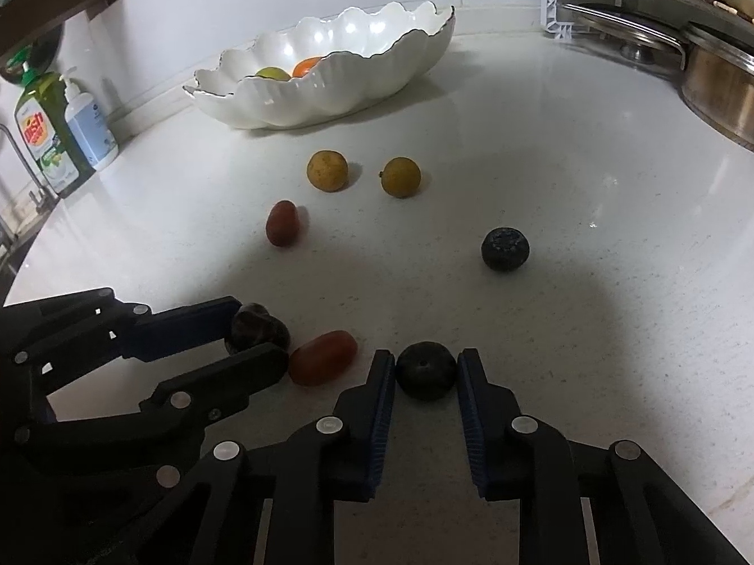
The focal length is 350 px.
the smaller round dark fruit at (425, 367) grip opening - 0.021 m.
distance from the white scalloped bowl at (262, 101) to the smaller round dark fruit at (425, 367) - 0.221 m.
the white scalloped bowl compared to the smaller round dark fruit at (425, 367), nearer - The smaller round dark fruit.
